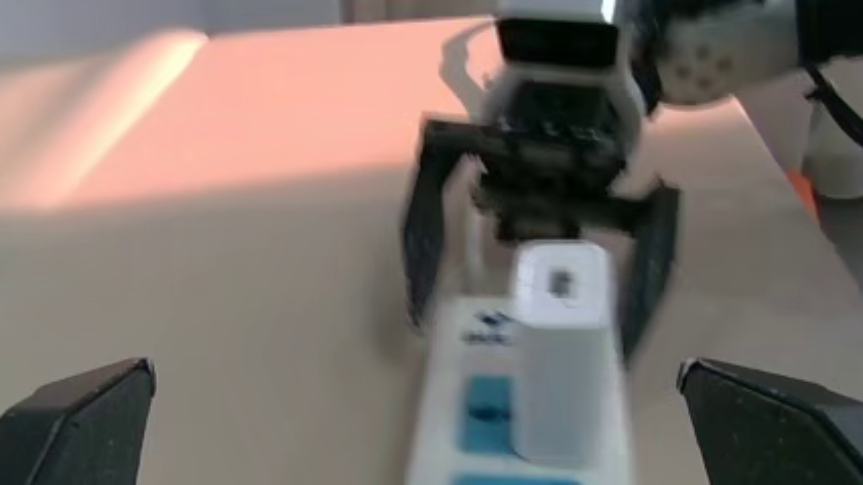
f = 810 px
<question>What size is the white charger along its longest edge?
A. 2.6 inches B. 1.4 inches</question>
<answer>A</answer>
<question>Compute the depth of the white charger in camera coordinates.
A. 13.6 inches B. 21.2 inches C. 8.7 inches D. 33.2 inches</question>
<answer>C</answer>
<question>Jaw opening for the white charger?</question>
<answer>0.9 inches</answer>
